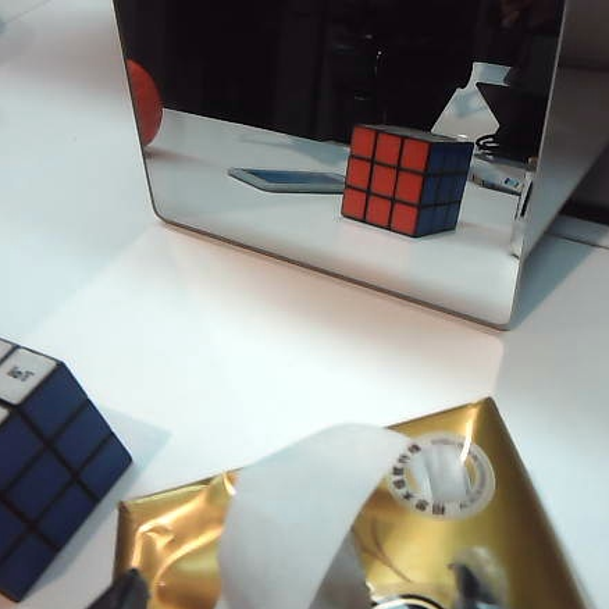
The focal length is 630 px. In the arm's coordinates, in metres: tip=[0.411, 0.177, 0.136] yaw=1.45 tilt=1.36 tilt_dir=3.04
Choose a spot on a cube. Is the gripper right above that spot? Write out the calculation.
Cube: at (15, 458)
Going straight down, the gripper lands at: (312, 599)
Error right in the image ≈ -0.098 m
Error up in the image ≈ 0.062 m
Image right, in the arm's axes = (cos(yaw), sin(yaw)) = (cos(1.45), sin(1.45)) = (0.121, 0.993)
Image up, in the arm's axes = (-sin(yaw), cos(yaw)) = (-0.993, 0.121)
Move = error right * image right + error up * image up = -0.098 * (0.121, 0.993) + 0.062 * (-0.993, 0.121) = (-0.073, -0.090) m
Target = tip + move = (0.411, 0.177) + (-0.073, -0.090) = (0.338, 0.087) m
Distance to move = sqrt((-0.073)^2 + (-0.090)^2) = 0.116 m
Lined up (within 0.02 m)? 0.116 >= 0.02, so no
